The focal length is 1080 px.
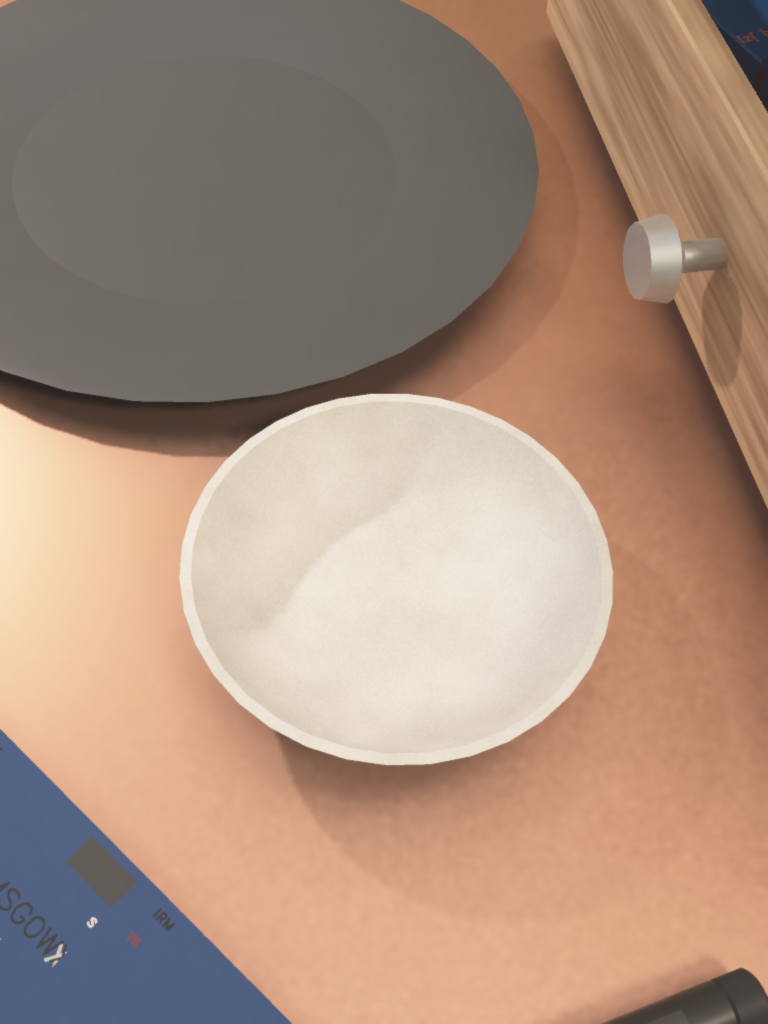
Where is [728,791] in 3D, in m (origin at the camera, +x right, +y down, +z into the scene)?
(0.093, 0.076, 0.291)

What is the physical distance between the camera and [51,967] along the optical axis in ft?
0.810

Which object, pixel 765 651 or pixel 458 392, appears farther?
pixel 458 392

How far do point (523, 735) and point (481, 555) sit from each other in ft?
0.186

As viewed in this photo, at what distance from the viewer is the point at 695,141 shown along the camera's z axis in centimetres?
35.2

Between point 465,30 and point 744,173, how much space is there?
0.704 ft

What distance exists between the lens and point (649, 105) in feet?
1.262

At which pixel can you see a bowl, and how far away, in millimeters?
[396,579], 320 millimeters

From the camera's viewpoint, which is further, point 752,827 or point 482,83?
point 482,83

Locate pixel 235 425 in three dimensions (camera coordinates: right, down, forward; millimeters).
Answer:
(-49, -29, 355)

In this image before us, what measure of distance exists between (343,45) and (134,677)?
0.976 ft

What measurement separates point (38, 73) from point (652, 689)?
34.7 cm

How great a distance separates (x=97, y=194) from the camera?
41.1cm

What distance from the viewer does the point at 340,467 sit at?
1.089 feet

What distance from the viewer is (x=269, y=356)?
0.356 m

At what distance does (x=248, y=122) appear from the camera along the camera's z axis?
17.26 inches

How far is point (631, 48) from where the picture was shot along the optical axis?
394 mm

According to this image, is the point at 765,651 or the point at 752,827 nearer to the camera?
the point at 752,827
